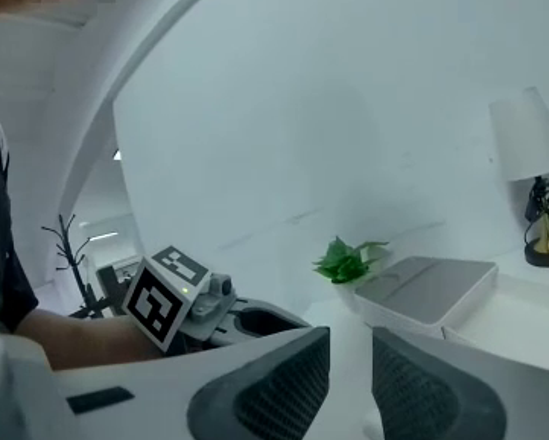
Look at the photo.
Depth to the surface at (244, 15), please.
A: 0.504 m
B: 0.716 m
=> B
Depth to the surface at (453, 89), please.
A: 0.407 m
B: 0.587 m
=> A
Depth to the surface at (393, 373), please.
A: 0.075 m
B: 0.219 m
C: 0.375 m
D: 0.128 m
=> A
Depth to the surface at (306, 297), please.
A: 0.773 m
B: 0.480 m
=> A
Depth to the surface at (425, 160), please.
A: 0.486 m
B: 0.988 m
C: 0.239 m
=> A
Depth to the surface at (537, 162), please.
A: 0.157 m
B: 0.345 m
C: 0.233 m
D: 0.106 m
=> C
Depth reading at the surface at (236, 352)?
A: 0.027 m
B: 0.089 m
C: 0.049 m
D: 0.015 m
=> B
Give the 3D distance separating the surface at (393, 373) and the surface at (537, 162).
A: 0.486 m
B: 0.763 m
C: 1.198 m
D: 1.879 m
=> A
